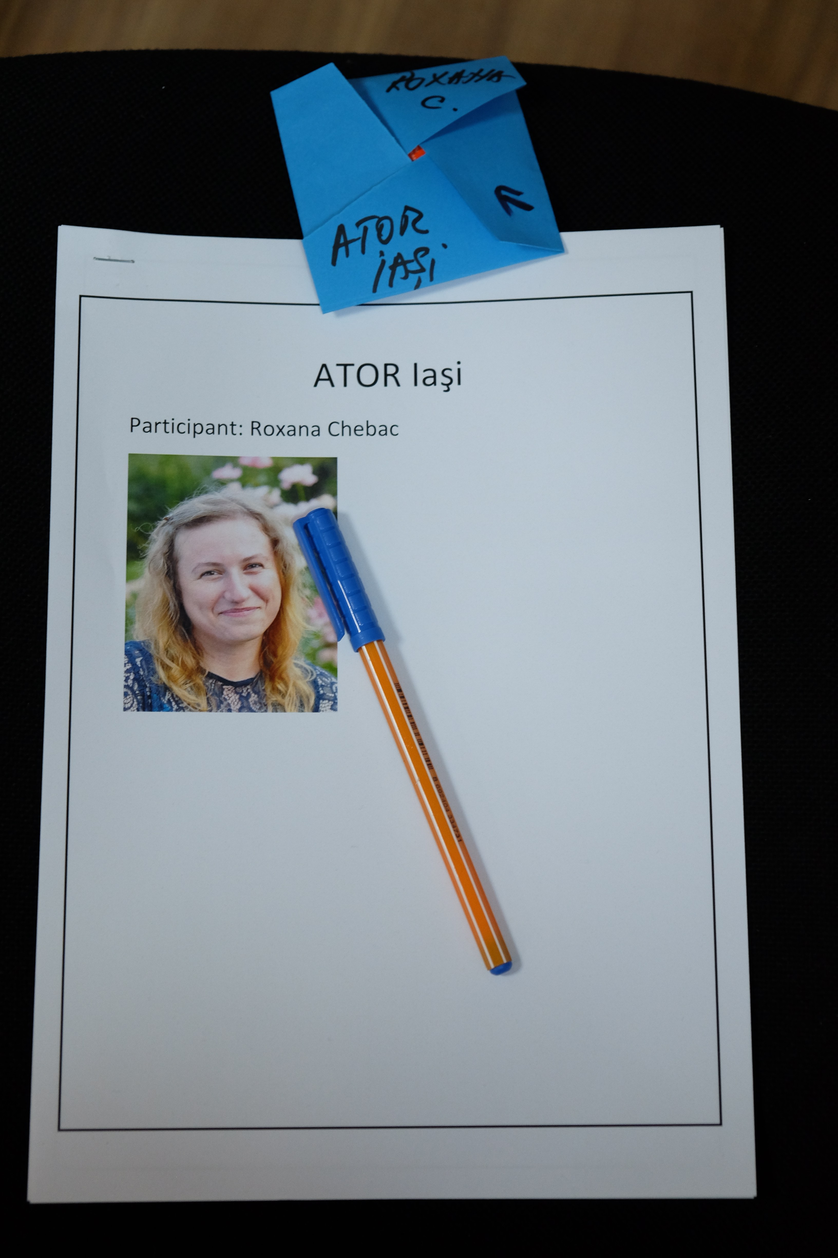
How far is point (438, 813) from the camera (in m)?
0.635
